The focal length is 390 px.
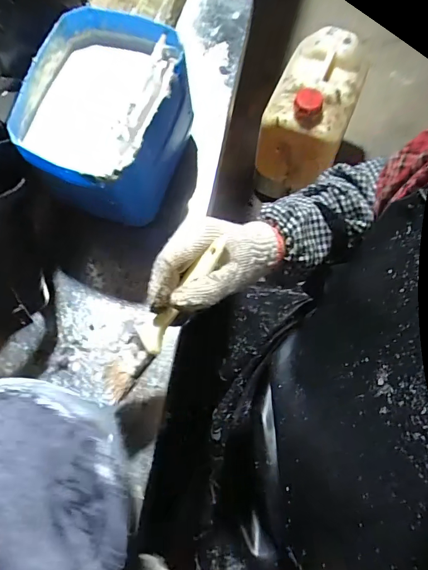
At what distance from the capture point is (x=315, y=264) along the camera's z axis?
0.380m

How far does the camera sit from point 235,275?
33.9 cm

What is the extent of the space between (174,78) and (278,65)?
1227 mm

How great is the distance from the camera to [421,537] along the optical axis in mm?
219

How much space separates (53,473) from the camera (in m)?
0.334

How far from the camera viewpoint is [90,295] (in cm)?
45.3

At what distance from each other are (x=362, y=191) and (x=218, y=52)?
35.8 cm

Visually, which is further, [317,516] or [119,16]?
[119,16]

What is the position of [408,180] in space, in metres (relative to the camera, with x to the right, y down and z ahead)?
(0.196, -0.105, 0.398)

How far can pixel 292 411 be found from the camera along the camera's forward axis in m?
0.348

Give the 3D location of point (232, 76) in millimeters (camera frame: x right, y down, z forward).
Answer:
(26, -300, 566)

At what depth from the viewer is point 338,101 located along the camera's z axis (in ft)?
3.322

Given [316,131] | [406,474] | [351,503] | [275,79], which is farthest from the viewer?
[275,79]

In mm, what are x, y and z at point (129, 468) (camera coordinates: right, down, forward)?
(-86, 185, 397)

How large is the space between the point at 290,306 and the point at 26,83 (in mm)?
449

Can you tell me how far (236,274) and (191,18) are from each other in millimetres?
475

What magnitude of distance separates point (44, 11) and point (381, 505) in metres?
0.552

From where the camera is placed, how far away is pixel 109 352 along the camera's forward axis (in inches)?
17.08

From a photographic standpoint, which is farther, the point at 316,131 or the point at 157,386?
the point at 316,131

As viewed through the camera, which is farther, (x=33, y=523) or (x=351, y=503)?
(x=33, y=523)

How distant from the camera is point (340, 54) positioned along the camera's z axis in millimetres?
1051

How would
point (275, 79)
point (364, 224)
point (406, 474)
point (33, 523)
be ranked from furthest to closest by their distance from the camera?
point (275, 79)
point (364, 224)
point (33, 523)
point (406, 474)

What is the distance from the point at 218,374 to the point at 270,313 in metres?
0.130
